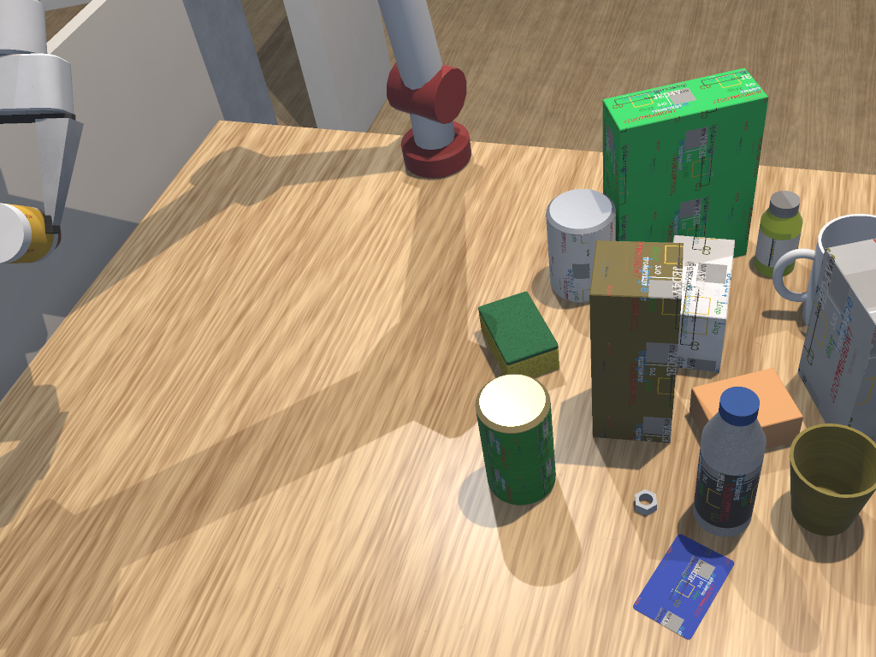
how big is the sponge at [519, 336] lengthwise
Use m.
About 0.095 metres.
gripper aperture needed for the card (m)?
Close to 0.053 metres.
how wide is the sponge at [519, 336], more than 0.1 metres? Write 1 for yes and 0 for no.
0
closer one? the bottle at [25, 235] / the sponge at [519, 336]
The bottle, it seems.
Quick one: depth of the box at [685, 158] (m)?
0.959 metres, roughly.
